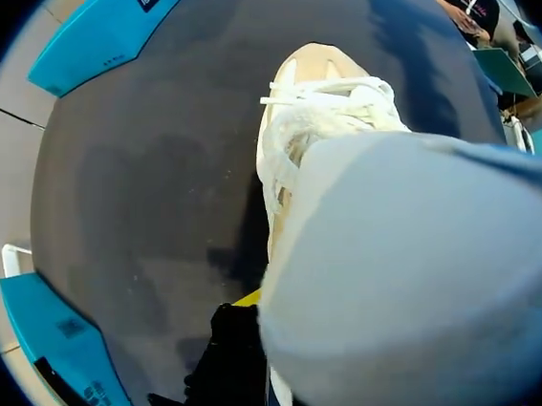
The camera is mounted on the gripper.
How far off is point x=200, y=291 from whoever took this picture?

Looks like 6.6 inches.

Range to point x=187, y=292?

About 6.6 inches from the camera.

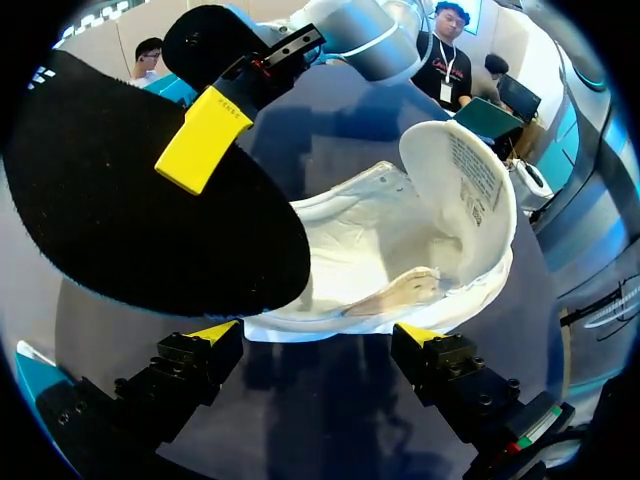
How far off is point x=434, y=291 from whoever took this picture?

Looks like 3.8 inches.

Range to point x=274, y=349?

About 6.8 inches from the camera.

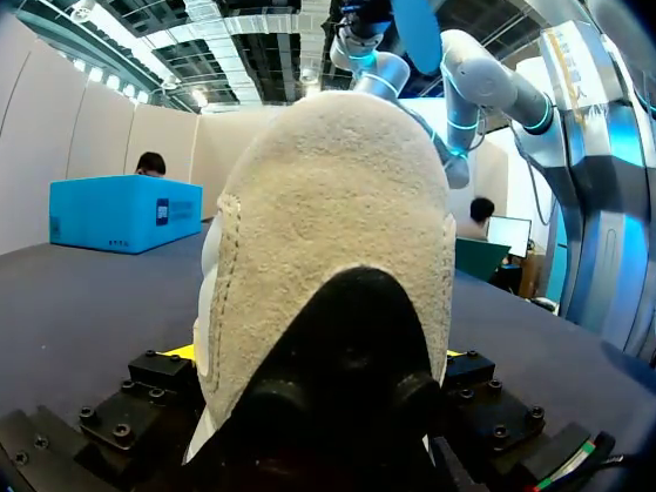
How far off is point x=148, y=422 from whoever took this picture?

Looks like 1.5 inches.

Range to point x=473, y=188?

About 81.3 inches from the camera.

